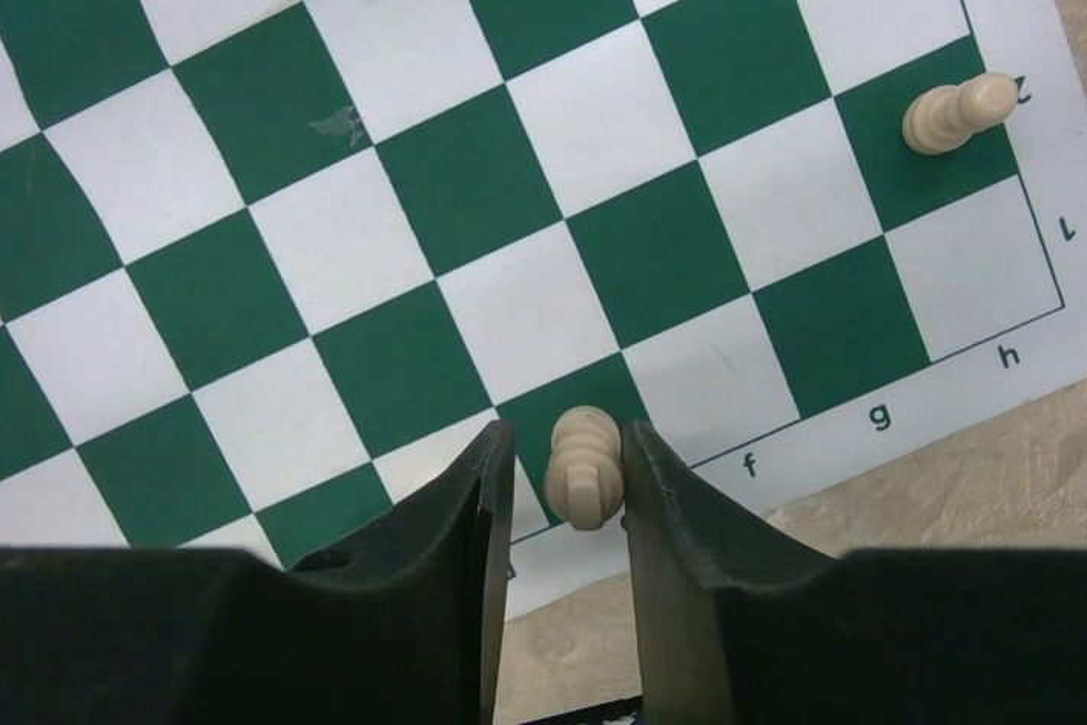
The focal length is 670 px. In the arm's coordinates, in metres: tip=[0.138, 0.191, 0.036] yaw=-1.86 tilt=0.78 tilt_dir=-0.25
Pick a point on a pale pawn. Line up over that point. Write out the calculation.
Pale pawn: pixel (963, 109)
Where the gripper would land: (568, 435)
Error right in the image ≈ 0.087 m
Error up in the image ≈ 0.072 m
Image right, in the arm's axes = (cos(yaw), sin(yaw)) = (cos(-1.86), sin(-1.86)) = (-0.285, -0.958)
Image up, in the arm's axes = (-sin(yaw), cos(yaw)) = (0.958, -0.285)
Move = error right · image right + error up · image up = 0.087 · (-0.285, -0.958) + 0.072 · (0.958, -0.285) = (0.044, -0.104) m
Target = tip + move = (0.138, 0.191) + (0.044, -0.104) = (0.182, 0.087) m
Distance to move = √(0.044² + (-0.104)²) = 0.113 m
Lined up already (within 0.02 m)? 0.113 ≥ 0.02, so no
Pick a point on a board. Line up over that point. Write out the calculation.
Board: pixel (326, 225)
Where the gripper would land: (568, 435)
Error right in the image ≈ -0.064 m
Error up in the image ≈ 0.049 m
Image right, in the arm's axes = (cos(yaw), sin(yaw)) = (cos(-1.86), sin(-1.86)) = (-0.285, -0.958)
Image up, in the arm's axes = (-sin(yaw), cos(yaw)) = (0.958, -0.285)
Move = error right · image right + error up · image up = -0.064 · (-0.285, -0.958) + 0.049 · (0.958, -0.285) = (0.065, 0.047) m
Target = tip + move = (0.138, 0.191) + (0.065, 0.047) = (0.203, 0.238) m
Distance to move = √(0.065² + 0.047²) = 0.080 m
Lined up already (within 0.02 m)? 0.080 ≥ 0.02, so no
